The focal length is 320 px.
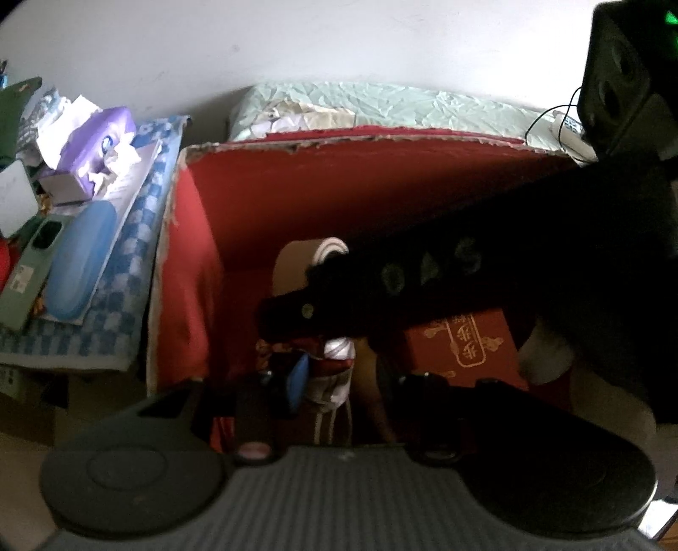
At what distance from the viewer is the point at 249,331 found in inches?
9.20

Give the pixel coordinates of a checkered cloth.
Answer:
(127, 254)

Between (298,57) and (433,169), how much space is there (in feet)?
1.369

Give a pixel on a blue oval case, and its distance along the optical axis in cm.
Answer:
(81, 262), 23.6 cm

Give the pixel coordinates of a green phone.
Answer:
(34, 262)

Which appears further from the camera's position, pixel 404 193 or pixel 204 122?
pixel 204 122

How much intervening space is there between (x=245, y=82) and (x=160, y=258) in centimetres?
50.5

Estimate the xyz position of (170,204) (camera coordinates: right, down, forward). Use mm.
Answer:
(-84, -36, 128)

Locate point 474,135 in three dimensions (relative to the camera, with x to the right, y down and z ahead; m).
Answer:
(0.085, -0.100, 0.187)

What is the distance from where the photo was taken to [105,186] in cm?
31.0

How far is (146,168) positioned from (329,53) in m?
0.354

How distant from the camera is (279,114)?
40.3cm

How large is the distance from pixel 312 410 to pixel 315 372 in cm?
2.2

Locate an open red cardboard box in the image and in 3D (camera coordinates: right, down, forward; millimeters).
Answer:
(187, 275), at (-82, -3, 144)

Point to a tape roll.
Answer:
(305, 262)

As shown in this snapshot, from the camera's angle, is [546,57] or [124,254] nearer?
[124,254]

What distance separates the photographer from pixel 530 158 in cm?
20.5

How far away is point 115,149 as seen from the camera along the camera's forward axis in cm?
30.9

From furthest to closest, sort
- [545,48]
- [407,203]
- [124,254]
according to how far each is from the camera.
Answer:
[545,48] > [124,254] > [407,203]

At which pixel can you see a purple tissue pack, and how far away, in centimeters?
[102, 140], 29.9 centimeters

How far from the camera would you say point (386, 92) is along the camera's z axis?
47.9 cm

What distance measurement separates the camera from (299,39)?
411 mm

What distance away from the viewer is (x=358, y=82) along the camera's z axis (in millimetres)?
490
